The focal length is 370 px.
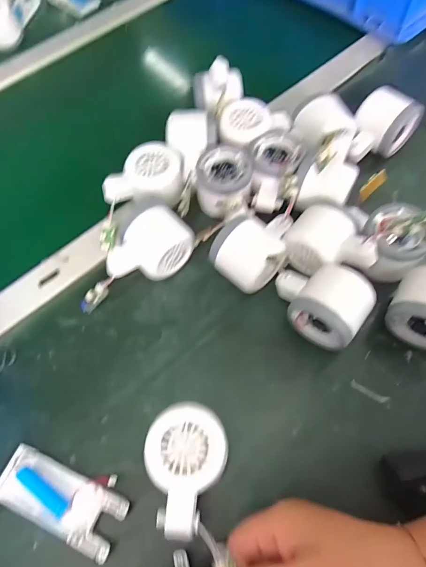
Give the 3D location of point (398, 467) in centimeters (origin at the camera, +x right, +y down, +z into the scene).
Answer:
(13.3, 13.3, 26.7)

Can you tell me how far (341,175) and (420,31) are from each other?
1.080 ft

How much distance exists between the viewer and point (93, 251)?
404mm

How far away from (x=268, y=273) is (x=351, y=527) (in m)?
0.198

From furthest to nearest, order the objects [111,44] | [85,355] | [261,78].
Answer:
[111,44] → [261,78] → [85,355]

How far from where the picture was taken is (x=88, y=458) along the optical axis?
12.34 inches

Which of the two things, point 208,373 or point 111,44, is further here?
point 111,44

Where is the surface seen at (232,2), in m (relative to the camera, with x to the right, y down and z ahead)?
(0.034, -0.497, 0.657)

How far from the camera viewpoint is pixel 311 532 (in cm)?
22.8

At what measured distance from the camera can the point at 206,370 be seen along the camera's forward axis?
1.127 feet

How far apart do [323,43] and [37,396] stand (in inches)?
25.45

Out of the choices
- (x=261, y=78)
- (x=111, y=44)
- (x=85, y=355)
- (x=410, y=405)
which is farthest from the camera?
(x=111, y=44)

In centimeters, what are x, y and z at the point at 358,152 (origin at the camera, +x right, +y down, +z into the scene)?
(16.4, -14.8, 41.9)

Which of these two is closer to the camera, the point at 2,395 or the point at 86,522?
the point at 86,522

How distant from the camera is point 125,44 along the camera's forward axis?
813mm

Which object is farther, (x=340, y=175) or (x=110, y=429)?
(x=340, y=175)

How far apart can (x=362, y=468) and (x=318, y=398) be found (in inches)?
2.42

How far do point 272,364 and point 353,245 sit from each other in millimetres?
128

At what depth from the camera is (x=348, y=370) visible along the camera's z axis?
332 millimetres

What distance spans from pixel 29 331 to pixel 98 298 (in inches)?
2.97

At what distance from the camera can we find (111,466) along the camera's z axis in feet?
1.016

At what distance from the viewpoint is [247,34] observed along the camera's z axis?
67.8 centimetres

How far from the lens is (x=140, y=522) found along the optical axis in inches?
11.61
